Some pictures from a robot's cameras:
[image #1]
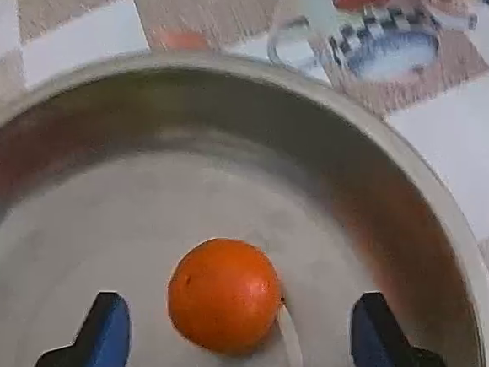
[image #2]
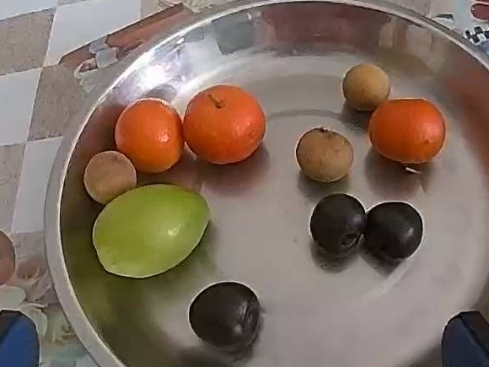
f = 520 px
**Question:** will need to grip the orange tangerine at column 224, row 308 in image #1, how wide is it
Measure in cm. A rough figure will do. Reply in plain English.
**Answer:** The real-world width of the orange tangerine at column 224, row 308 in image #1 is close to 4 cm.

